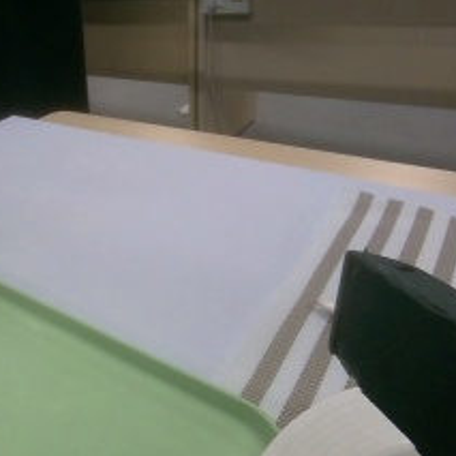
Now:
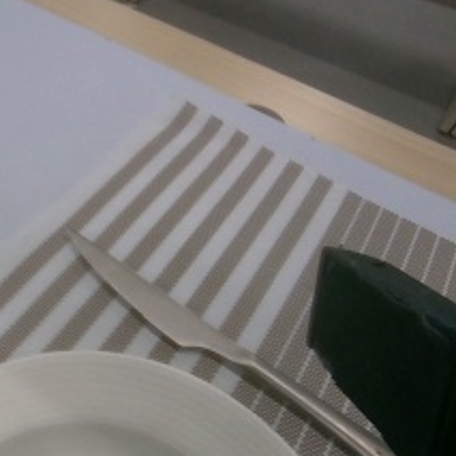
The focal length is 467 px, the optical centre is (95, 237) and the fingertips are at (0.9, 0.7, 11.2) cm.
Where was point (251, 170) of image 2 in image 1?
[452, 235]
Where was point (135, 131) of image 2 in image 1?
[325, 220]
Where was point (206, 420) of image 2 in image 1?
out of view
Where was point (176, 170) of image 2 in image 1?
[381, 243]
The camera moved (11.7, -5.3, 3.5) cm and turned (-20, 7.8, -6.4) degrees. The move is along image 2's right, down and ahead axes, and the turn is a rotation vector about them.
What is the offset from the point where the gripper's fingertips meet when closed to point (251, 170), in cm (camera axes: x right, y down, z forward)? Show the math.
Match in image 1: (452, 235)
Lens distortion: small
Corrected for the turn = (452, 235) rotated by (20, -7.8, 6.4) degrees = (381, 109)
Parallax in x = 381 - 251 = 130 px
Pixels from centre = 381 - 95 = 286 px
Depth = (focal length · move right - pixels from centre · move ahead) / parallax = (467 · 11.7 - 286 · 3.5) / 130 = (5463.9 - 1001) / 130 = 4462.9 / 130 = 34.3 cm
Right of the camera = (x - centre x) · depth / focal length = (251 - 95) · 34.3 / 467 = 11.5 cm
Down from the camera = (y - centre y) · depth / focal length = (170 - 237) · 34.3 / 467 = -4.9 cm
Offset = (right, down, depth) - fingertips = (11.5, -4.9, 34.3) - (0.9, 0.7, 11.2) = (10.6, -5.6, 23.1) cm
Would the fingertips close on that exact spot? no
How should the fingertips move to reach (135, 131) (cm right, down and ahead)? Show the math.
Match in image 1: (325, 220)
Lens distortion: small
Corrected for the turn = (325, 220) rotated by (20, -7.8, 6.4) degrees = (272, 77)
Parallax in x = 272 - 135 = 137 px
Pixels from centre = 272 - 95 = 177 px
Depth = (focal length · move right - pixels from centre · move ahead) / parallax = (467 · 11.7 - 177 · 3.5) / 137 = (5463.9 - 619.5) / 137 = 4844.4 / 137 = 35.4 cm
Right of the camera = (x - centre x) · depth / focal length = (135 - 95) · 35.4 / 467 = 3.0 cm
Down from the camera = (y - centre y) · depth / focal length = (131 - 237) · 35.4 / 467 = -8.0 cm
Offset = (right, down, depth) - fingertips = (3.0, -8.0, 35.4) - (0.9, 0.7, 11.2) = (2.1, -8.7, 24.2) cm
Would the fingertips close on that exact spot? no
